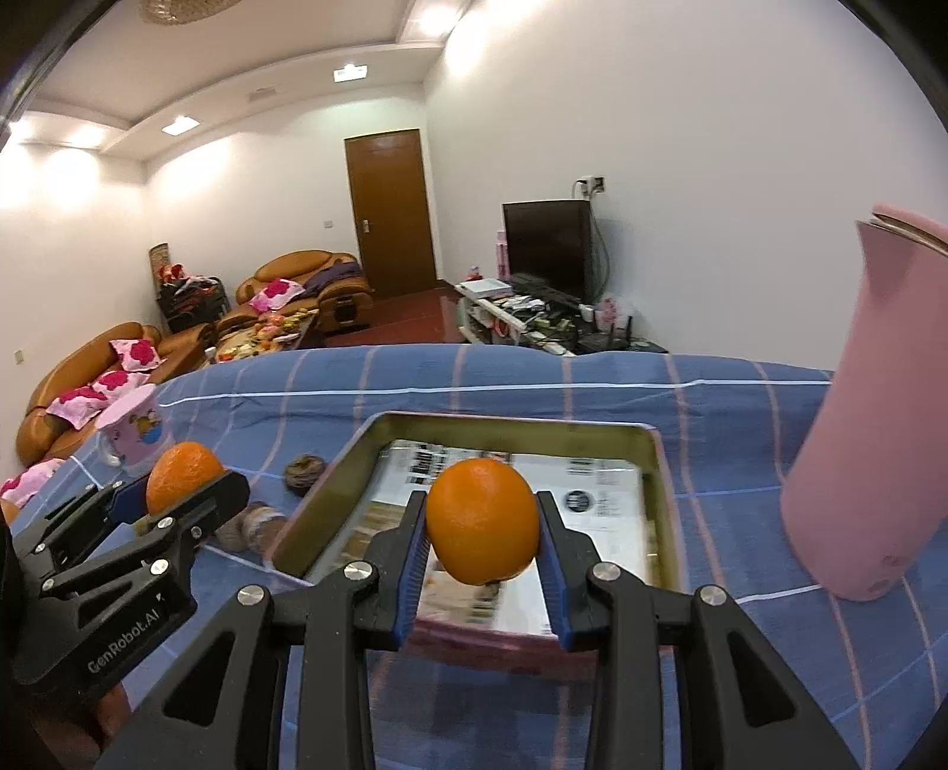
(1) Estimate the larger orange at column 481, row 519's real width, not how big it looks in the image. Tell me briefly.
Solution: To grasp the larger orange at column 481, row 519, the gripper must open about 3.2 centimetres.
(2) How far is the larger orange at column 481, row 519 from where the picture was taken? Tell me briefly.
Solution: Looking through the camera, the larger orange at column 481, row 519 is about 9.4 centimetres away.
